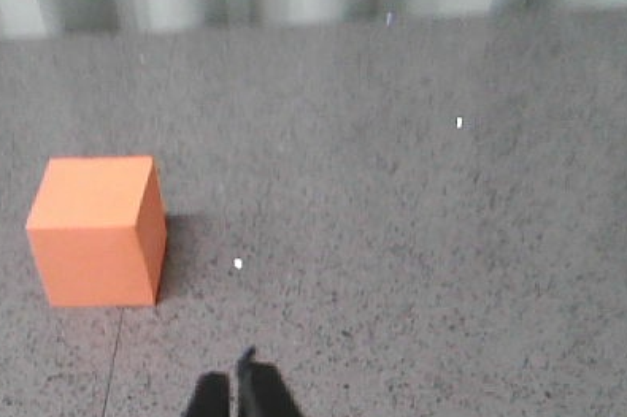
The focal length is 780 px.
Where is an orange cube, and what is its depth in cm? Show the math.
Position in the image: (99, 232)
Edges: (96, 157), (96, 306)
Span in pixels = 306 − 157 = 149 px
Actual span ≈ 8.5 cm
Depth = focal length × actual span / span in pixels = 780 × 8.5 / 149 = 44.5 cm
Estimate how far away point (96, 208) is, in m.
0.415
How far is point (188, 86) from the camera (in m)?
0.616
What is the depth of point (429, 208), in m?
0.488
